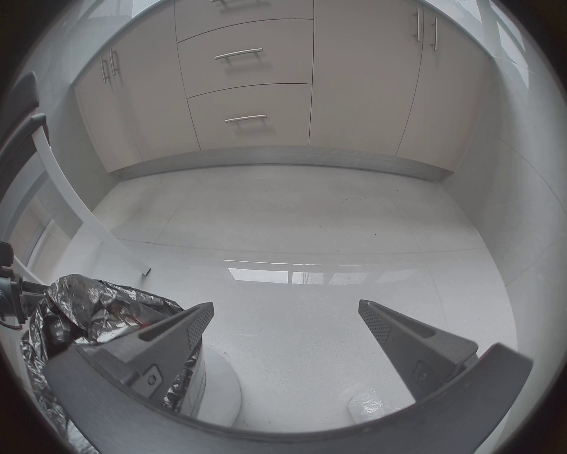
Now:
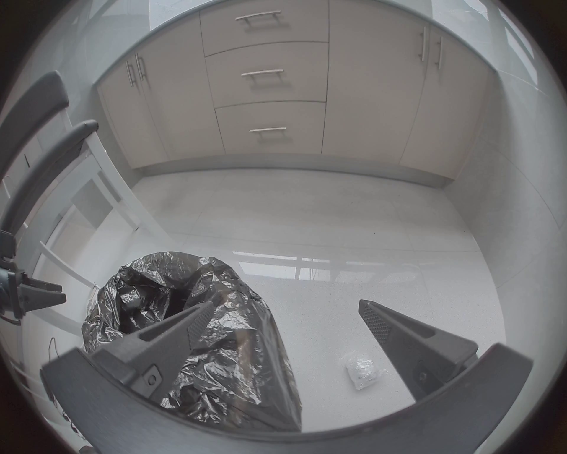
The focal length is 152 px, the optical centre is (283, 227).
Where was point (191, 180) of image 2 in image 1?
[166, 181]
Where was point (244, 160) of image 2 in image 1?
[223, 156]
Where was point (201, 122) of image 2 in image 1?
[173, 115]
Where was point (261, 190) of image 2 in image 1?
[240, 188]
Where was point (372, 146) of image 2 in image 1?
[366, 134]
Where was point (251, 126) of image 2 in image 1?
[227, 116]
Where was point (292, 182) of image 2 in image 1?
[276, 178]
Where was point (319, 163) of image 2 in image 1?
[307, 156]
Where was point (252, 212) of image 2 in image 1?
[228, 214]
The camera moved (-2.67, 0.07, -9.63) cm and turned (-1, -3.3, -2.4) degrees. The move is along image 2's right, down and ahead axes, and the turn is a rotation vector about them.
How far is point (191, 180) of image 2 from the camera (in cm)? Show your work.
Match in image 1: (166, 181)
Lens distortion: too large to triangulate
Depth by eye ~ 75.3 cm
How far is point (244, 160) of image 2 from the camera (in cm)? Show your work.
Match in image 1: (223, 156)
Lens distortion: too large to triangulate
Depth by eye ~ 74.7 cm
